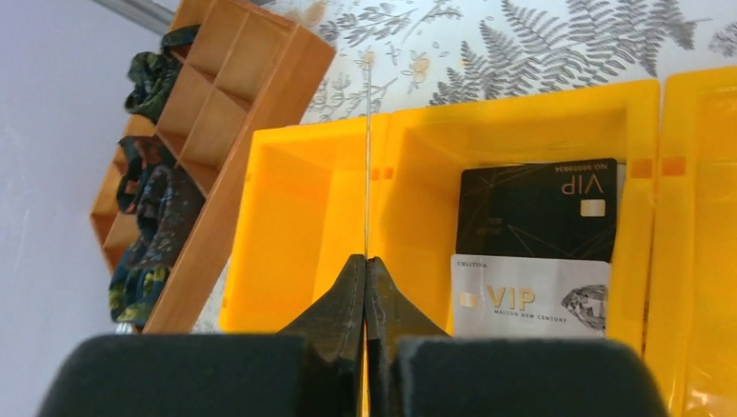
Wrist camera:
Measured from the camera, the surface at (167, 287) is 39 cm away.
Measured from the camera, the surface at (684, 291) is 13 cm away.
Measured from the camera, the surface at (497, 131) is 20 cm away.
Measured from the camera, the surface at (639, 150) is 15 cm away.
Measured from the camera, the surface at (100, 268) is 57 cm away.
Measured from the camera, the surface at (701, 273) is 19 cm away.
